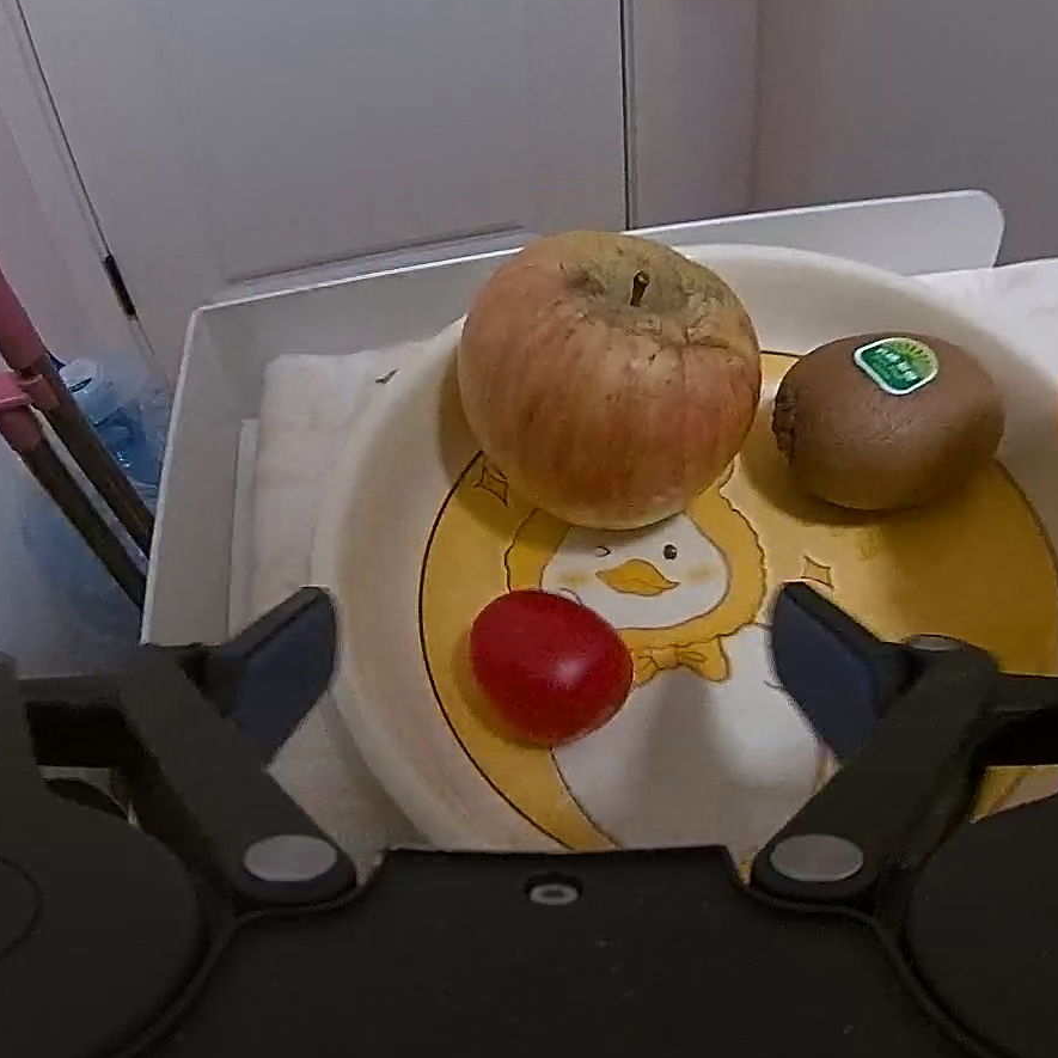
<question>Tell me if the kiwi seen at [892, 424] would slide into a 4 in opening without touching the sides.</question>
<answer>yes</answer>
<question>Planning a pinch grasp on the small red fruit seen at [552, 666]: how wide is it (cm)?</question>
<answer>around 2.9 cm</answer>
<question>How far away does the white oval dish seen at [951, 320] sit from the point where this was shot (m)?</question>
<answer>around 0.238 m</answer>
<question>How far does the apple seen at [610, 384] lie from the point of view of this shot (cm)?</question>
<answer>around 18.0 cm</answer>
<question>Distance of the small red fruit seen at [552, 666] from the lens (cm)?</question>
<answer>around 17.1 cm</answer>
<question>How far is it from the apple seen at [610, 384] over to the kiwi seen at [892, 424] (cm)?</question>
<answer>around 7.2 cm</answer>
